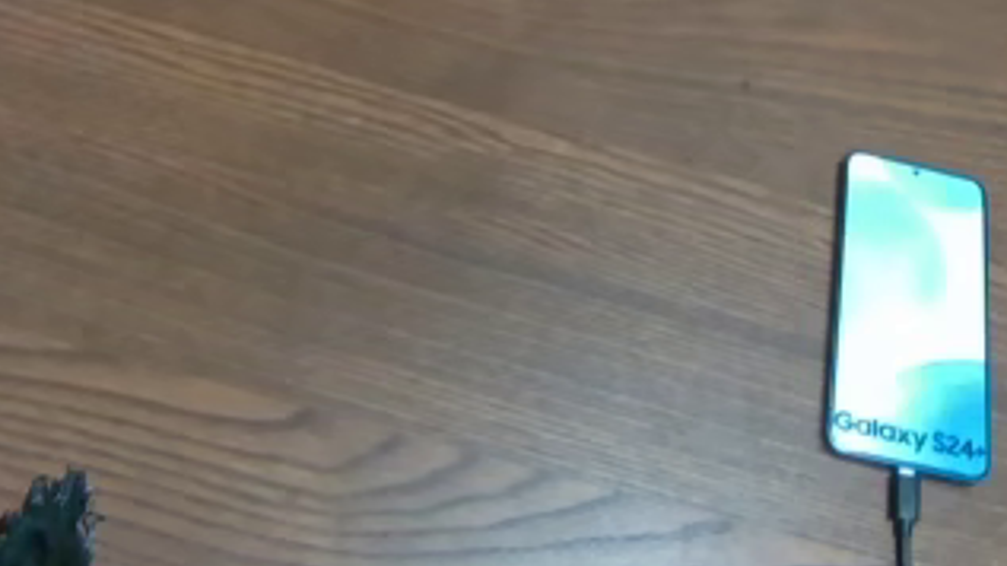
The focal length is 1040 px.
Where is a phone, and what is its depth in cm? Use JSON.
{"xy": [913, 367], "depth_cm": 47.3}
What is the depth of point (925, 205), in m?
0.518
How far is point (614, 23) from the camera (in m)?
0.548
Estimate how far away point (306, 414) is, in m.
0.421
